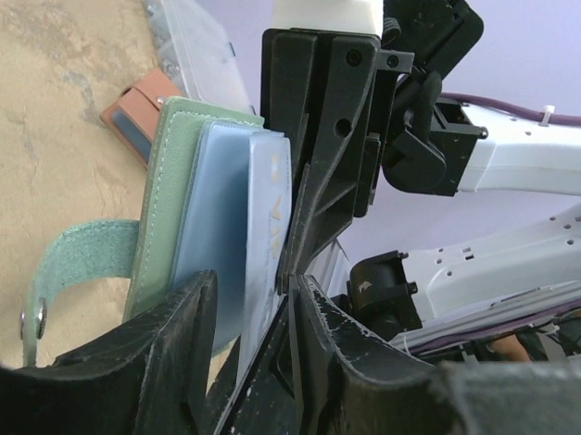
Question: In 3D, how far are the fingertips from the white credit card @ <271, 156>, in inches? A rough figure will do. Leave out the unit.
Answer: 2

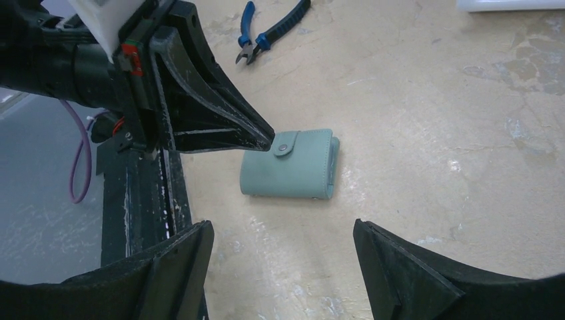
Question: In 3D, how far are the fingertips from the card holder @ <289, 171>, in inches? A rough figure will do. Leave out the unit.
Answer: 7

